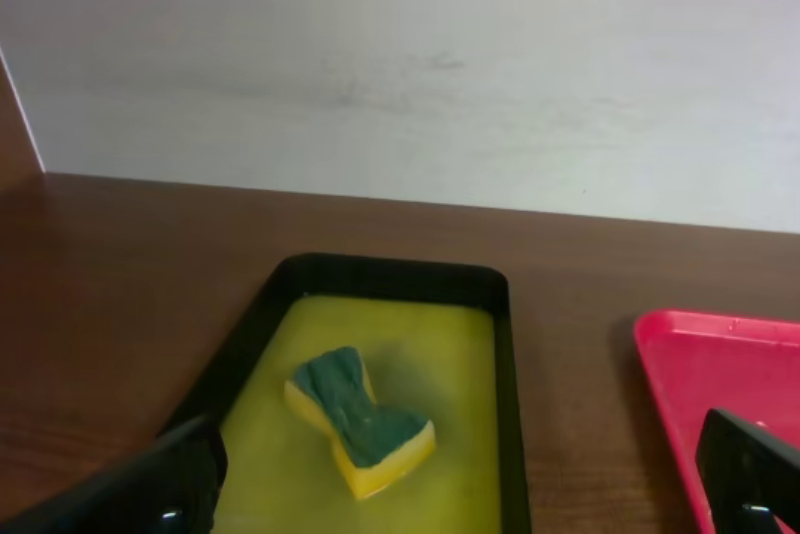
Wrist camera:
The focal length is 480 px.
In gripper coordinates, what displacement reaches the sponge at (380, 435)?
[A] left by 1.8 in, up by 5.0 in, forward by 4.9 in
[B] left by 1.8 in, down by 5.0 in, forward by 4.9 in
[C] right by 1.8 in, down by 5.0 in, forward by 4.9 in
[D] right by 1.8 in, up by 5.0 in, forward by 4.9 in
B
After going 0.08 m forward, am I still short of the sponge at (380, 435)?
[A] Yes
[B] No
A
